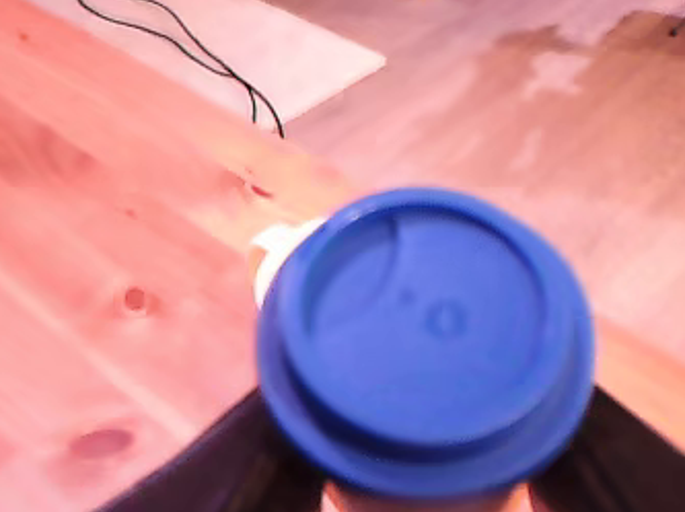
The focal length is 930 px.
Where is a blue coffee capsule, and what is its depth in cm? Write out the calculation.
Pixel: (424, 340)
Endpoints: (258, 344), (593, 344)
Span in the image = 593 − 258 = 335 px
Real span ≈ 3.5 cm
Depth = focal length × real span ÷ span in the image = 930 × 3.5 ÷ 335 = 9.7 cm
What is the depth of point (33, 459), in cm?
39.0
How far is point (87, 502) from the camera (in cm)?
37.4
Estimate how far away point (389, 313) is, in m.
0.094
